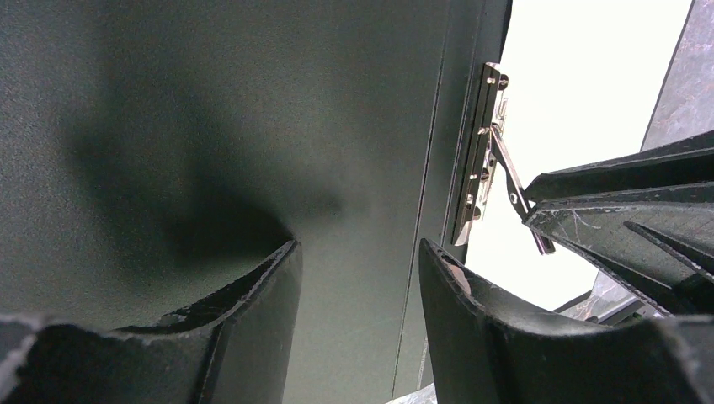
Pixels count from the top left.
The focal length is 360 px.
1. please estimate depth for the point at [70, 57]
Somewhere near 9.3 centimeters.
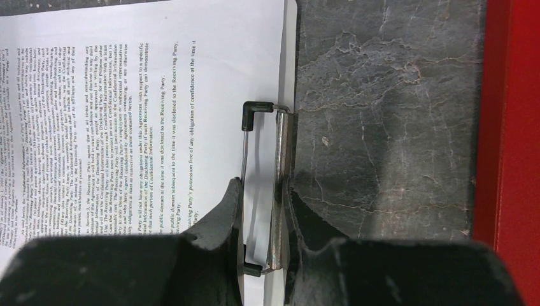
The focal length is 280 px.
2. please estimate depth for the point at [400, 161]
Somewhere near 13.8 centimeters.
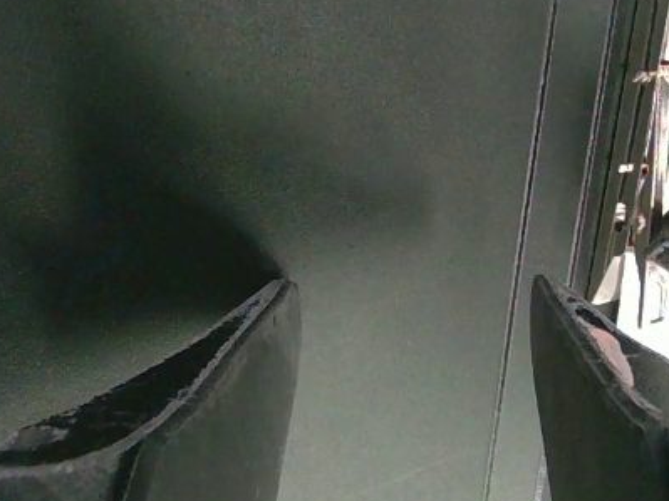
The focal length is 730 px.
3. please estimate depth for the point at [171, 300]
Somewhere near 14.3 centimeters.
